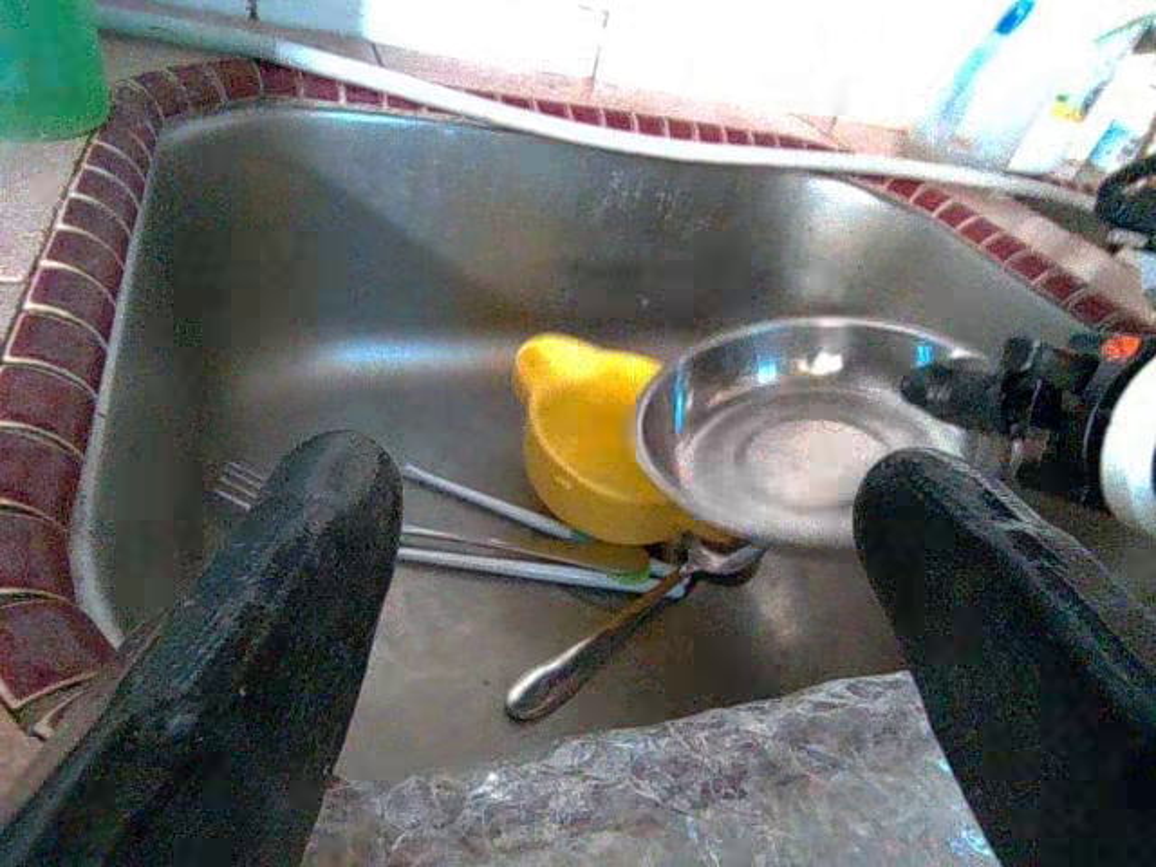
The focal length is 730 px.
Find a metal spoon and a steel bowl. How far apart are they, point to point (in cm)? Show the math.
Metal spoon: pixel (555, 681), depth ≈ 29.5 cm
Steel bowl: pixel (761, 432), depth ≈ 32.5 cm
Difference in the image plane ≈ 13.6 cm
Depth difference = 32.5 − 29.5 = 3.0 cm
Distance = √(difference in the image plane² + depth difference²) = √(13.6² + 3.0²) = 13.9 cm
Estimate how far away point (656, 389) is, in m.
0.325
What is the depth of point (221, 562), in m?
0.069
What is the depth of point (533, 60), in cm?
42.1
